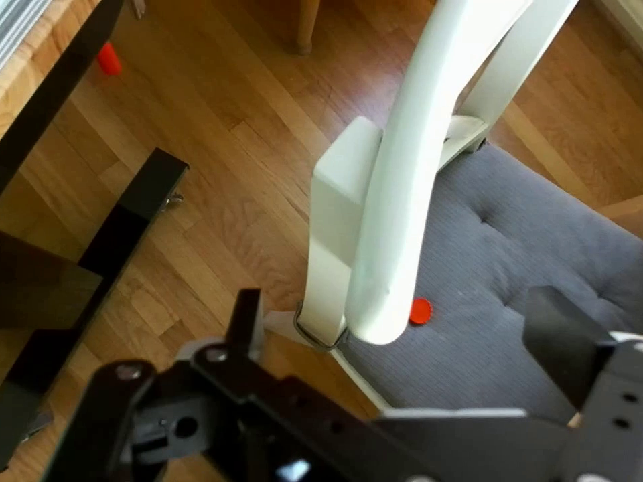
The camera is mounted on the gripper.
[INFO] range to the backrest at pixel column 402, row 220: 16.4 cm.
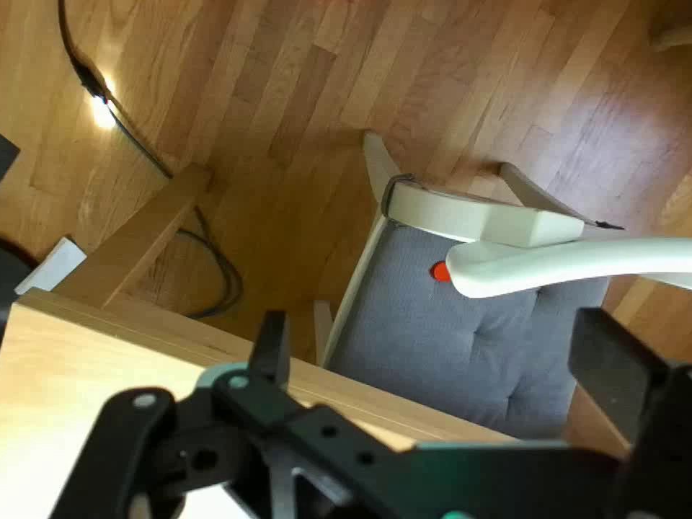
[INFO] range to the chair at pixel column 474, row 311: 86.0 cm.
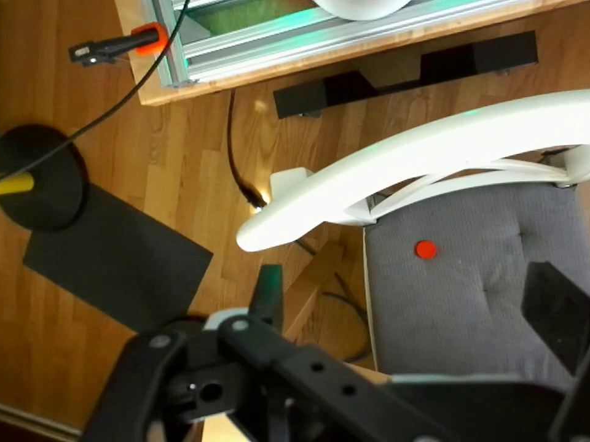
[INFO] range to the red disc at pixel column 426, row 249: 76.5 cm.
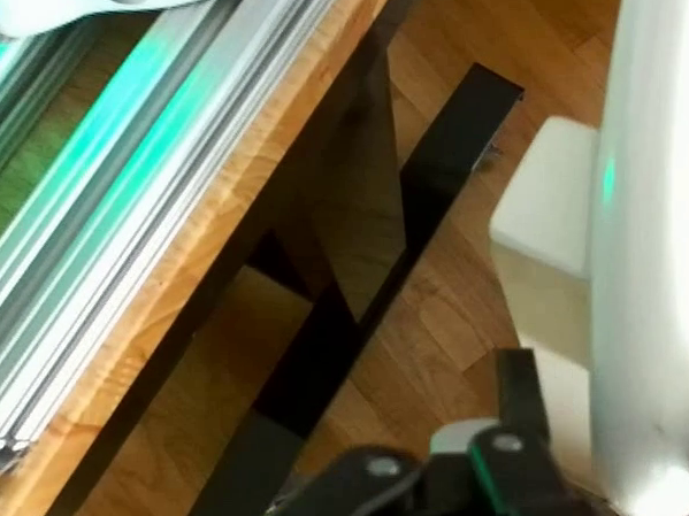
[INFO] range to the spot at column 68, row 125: 36.9 cm.
